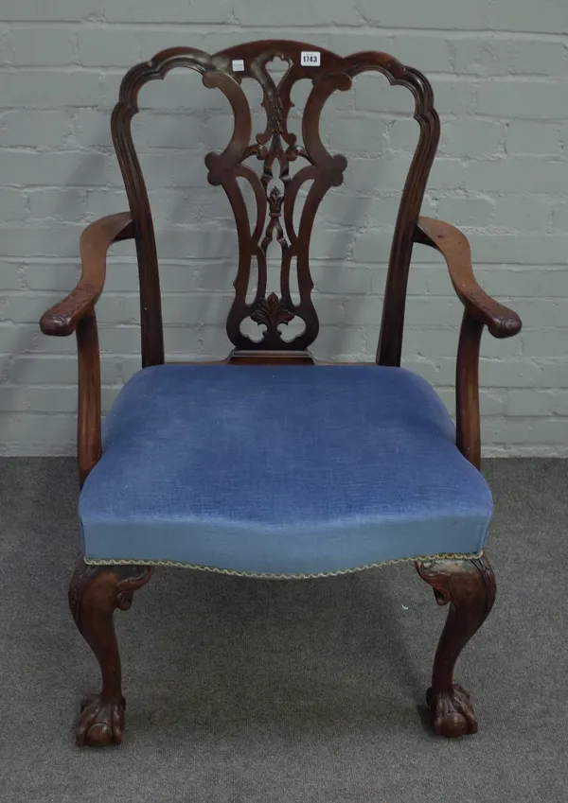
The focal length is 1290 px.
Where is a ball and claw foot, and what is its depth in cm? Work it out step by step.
Location: (99, 723)
Edges: (82, 746), (122, 697)
Size in pixels = sqrt((122 - 82)^2 + (746 - 697)^2) = 63 px
Actual size ≈ 9.9 cm
Depth = focal length * actual size / size in pixels = 1290 * 9.9 / 63 = 202.7 cm
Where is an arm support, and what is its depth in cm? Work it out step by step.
Location: (87, 329)
Edges: (81, 484), (97, 221)
Size in pixels = sqrt((97 - 81)^2 + (484 - 221)^2) = 263 px
Actual size ≈ 39.4 cm
Depth = focal length * actual size / size in pixels = 1290 * 39.4 / 263 = 193.3 cm
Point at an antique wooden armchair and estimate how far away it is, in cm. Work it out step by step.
Location: (277, 395)
Edges: (273, 41), (438, 731)
Size in pixels = sqrt((438 - 273)^2 + (731 - 41)^2) = 709 px
Actual size ≈ 107.1 cm
Depth = focal length * actual size / size in pixels = 1290 * 107.1 / 709 = 194.9 cm
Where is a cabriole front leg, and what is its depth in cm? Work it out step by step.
Location: (103, 643)
Edges: (99, 745), (105, 567)
Size in pixels = sqrt((105 - 99)^2 + (745 - 567)^2) = 178 px
Actual size ≈ 26.6 cm
Depth = focal length * actual size / size in pixels = 1290 * 26.6 / 178 = 192.8 cm
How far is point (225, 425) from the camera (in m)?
1.981
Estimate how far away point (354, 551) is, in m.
1.837
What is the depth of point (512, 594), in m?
2.409
